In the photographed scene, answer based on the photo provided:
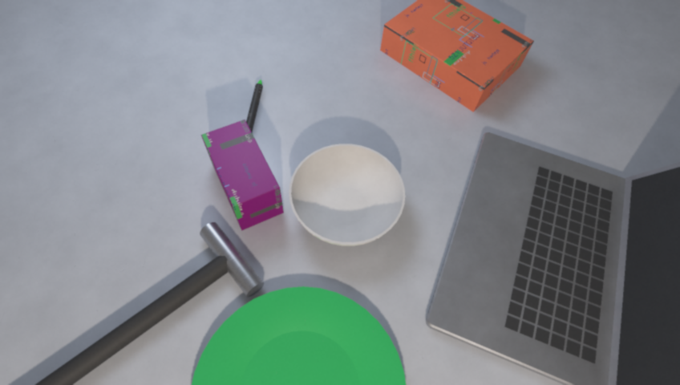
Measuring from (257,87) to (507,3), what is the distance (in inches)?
21.73

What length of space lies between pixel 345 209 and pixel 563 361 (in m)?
0.33

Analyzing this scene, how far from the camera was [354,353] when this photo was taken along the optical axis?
51.6cm

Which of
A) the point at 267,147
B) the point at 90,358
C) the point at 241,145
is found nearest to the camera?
the point at 90,358

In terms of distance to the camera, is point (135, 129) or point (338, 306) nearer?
point (338, 306)

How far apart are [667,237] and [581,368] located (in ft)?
0.67

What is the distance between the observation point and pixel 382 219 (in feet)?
1.97

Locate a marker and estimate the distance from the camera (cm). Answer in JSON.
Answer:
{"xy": [254, 105], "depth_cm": 69.3}

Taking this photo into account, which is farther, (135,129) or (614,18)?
(614,18)

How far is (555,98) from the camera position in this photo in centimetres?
74.8

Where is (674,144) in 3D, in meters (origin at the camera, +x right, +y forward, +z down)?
(0.556, 0.708, -0.079)

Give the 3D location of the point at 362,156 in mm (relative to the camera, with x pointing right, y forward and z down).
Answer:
(34, 628, -54)

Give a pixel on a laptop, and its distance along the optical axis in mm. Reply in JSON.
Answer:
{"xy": [565, 268], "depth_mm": 576}

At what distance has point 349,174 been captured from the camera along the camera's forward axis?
0.64m

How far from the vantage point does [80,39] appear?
0.77 metres

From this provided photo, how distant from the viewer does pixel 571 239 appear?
59.8 cm

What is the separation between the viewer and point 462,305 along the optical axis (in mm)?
545

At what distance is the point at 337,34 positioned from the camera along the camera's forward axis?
805 mm

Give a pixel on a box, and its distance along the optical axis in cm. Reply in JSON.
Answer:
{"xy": [244, 174], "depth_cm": 55.7}

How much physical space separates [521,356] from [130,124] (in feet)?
2.15
